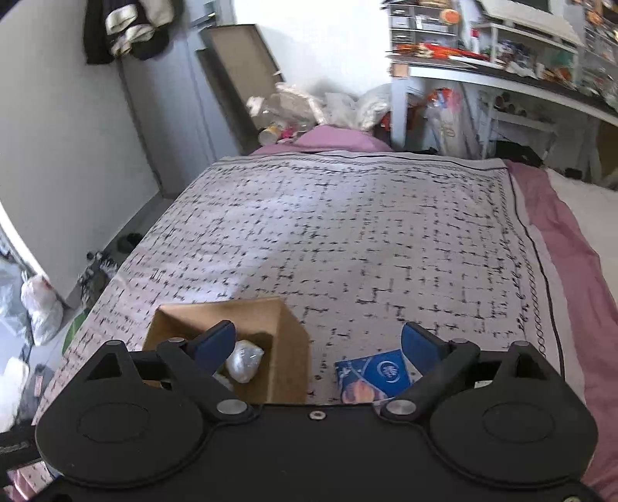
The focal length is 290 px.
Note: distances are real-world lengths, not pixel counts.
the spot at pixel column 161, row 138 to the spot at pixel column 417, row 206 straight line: 147 cm.
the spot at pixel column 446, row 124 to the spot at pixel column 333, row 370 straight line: 88 cm.
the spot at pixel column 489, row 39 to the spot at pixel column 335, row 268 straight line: 95 cm.
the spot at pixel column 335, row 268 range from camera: 39 cm.
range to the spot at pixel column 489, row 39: 63 cm.
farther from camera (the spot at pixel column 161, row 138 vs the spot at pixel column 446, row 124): The spot at pixel column 161, row 138.
